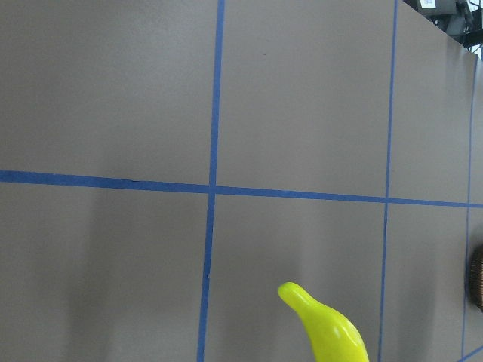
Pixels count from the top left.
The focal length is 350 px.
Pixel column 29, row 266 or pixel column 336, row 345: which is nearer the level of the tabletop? pixel column 29, row 266
